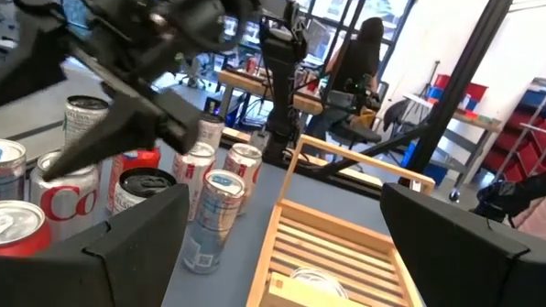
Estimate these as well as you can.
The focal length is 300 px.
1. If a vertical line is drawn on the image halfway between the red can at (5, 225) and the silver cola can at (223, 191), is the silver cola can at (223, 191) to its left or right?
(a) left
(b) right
b
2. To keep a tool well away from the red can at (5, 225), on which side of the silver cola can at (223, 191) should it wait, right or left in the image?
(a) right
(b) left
a
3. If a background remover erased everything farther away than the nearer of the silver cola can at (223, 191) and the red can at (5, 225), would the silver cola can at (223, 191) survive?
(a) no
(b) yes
a
